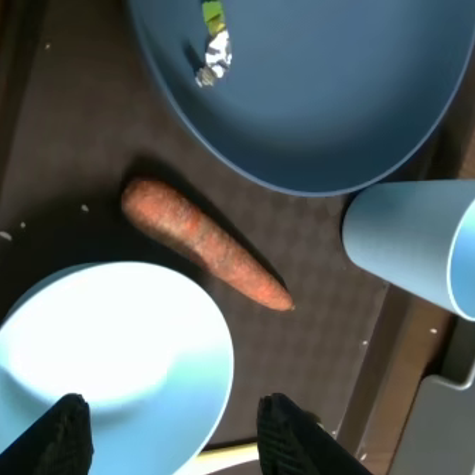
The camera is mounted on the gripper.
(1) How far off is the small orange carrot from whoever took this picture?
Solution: roughly 21.9 cm
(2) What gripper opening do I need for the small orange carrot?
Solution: roughly 2.1 cm
